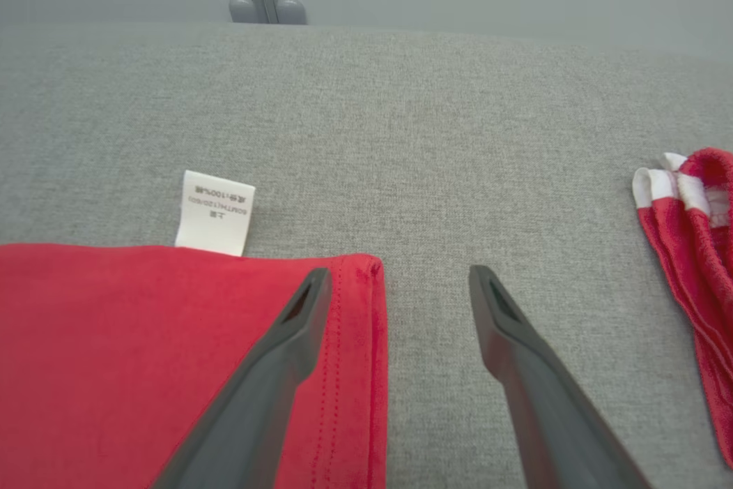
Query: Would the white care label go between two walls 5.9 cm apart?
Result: Yep
